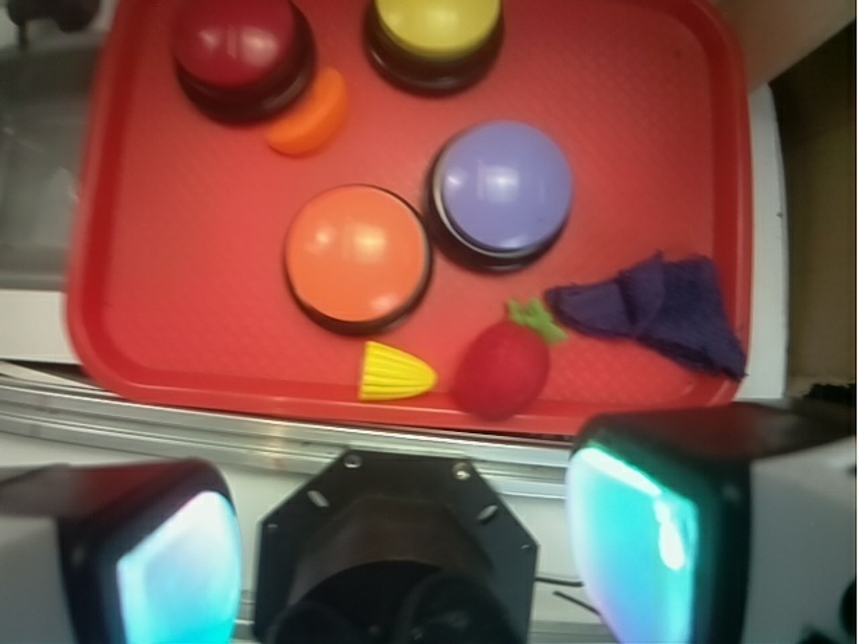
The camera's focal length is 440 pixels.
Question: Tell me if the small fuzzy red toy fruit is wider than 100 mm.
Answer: No.

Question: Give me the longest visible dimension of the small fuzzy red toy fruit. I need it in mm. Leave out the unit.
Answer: 74

